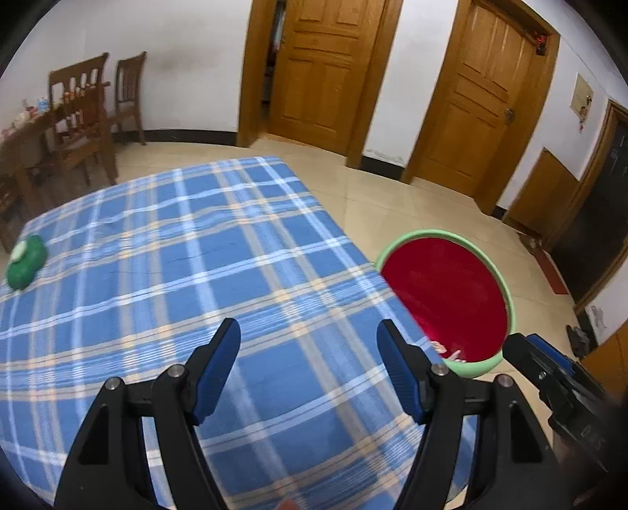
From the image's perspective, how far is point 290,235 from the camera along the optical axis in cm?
28.2

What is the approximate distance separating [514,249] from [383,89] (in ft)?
5.419

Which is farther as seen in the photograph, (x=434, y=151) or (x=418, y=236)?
(x=434, y=151)

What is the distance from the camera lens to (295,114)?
5.982 feet

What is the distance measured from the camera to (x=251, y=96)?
58.04 inches

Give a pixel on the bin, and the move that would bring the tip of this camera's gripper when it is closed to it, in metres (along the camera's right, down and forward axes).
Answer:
(448, 298), offset (0.280, 0.046, 0.301)

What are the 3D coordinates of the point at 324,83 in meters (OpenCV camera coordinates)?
(0.101, -1.407, 1.553)

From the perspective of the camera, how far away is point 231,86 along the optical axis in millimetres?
1392

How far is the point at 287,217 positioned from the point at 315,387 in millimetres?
209

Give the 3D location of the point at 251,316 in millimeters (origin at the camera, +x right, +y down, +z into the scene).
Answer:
(-53, 50, 203)

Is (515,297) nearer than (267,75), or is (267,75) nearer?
(515,297)

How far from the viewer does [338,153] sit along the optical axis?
1.911 m

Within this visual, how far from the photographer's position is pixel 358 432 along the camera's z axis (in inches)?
5.73

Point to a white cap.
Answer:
[19,251]

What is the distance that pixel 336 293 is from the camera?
235mm

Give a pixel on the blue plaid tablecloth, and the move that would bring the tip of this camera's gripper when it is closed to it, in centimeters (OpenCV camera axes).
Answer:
(177, 255), offset (-14.6, -3.9, 10.3)

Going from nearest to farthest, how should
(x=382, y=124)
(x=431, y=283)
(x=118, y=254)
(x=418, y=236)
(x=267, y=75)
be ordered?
1. (x=118, y=254)
2. (x=418, y=236)
3. (x=431, y=283)
4. (x=382, y=124)
5. (x=267, y=75)

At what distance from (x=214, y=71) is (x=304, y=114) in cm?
85.7

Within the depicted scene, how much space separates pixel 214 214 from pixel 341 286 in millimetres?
180

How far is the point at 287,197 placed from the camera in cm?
33.8
